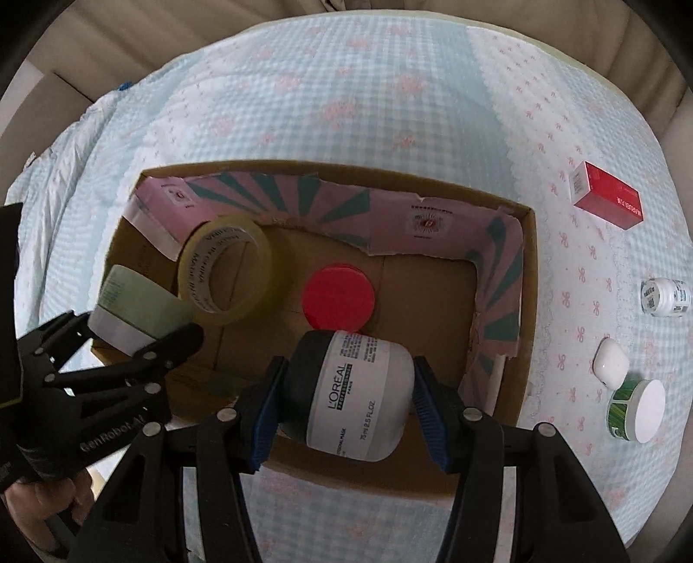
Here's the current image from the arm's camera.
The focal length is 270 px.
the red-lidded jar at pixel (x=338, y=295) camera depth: 7.3 inches
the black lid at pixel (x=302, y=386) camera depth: 3.7 inches
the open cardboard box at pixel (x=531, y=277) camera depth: 4.6 inches
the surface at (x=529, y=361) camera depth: 4.2 inches
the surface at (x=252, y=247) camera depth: 9.5 inches
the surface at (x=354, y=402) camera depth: 3.5 inches
